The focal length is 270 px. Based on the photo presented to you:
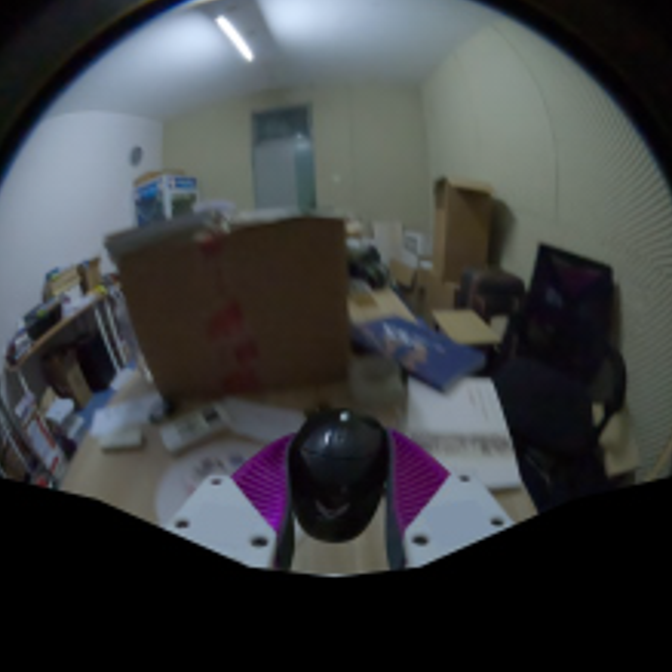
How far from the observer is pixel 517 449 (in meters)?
0.913

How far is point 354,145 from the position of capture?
300.6 cm

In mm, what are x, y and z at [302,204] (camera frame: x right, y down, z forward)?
(-465, -1822, 3379)

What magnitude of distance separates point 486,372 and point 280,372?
1158 mm

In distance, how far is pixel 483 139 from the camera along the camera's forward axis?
160.8 centimetres

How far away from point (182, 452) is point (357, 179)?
3712 millimetres

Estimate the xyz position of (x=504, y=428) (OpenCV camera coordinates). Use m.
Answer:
(0.275, 0.150, 0.354)

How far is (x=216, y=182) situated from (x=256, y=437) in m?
4.086

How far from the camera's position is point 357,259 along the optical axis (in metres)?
1.134

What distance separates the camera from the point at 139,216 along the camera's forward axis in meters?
2.649

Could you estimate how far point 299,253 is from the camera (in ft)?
1.337

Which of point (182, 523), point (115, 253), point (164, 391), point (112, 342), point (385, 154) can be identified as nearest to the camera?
point (182, 523)

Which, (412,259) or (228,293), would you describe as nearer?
(228,293)

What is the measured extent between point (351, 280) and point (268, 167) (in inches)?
125.11

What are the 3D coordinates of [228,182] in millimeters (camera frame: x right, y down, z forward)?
(-1575, -2249, 3239)

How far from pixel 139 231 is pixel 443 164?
10.978ft

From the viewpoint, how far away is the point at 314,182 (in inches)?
128.11

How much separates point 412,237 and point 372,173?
3.598 feet

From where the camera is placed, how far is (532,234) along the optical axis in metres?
1.352

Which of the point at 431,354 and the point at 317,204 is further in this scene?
the point at 317,204

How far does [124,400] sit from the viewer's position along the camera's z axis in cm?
48.5

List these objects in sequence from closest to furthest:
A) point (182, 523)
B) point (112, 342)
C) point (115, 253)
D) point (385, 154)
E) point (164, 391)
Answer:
point (182, 523) → point (115, 253) → point (164, 391) → point (112, 342) → point (385, 154)
